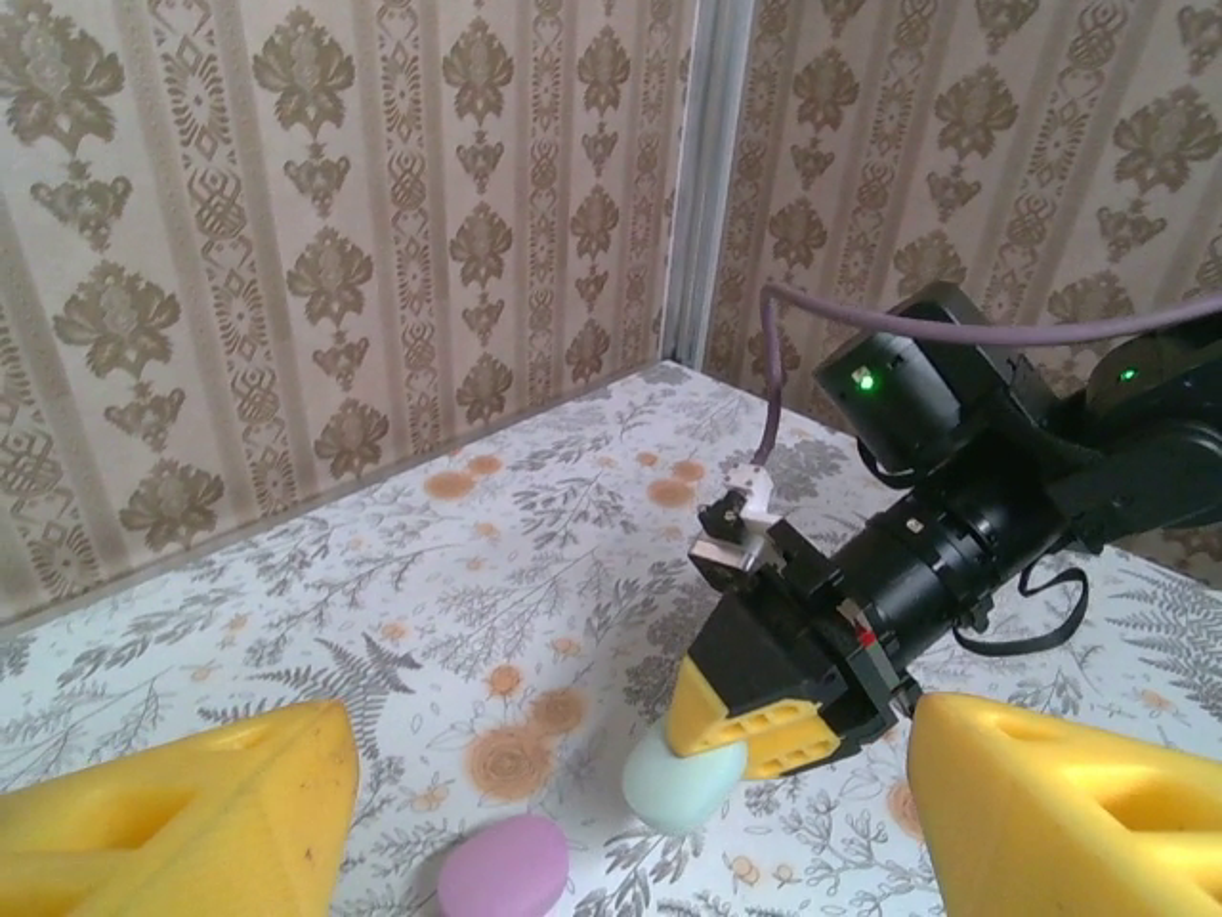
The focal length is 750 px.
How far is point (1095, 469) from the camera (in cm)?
26.9
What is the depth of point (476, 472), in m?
0.628
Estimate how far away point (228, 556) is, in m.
0.514
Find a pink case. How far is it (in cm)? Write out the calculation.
Position in the image: (505, 870)
Opposite edges: (443, 865), (568, 865)
Size in pixels = 568 − 443 = 125 px
Actual size ≈ 5.5 cm
Depth = focal length × actual size / size in pixels = 750 × 5.5 / 125 = 33.0 cm
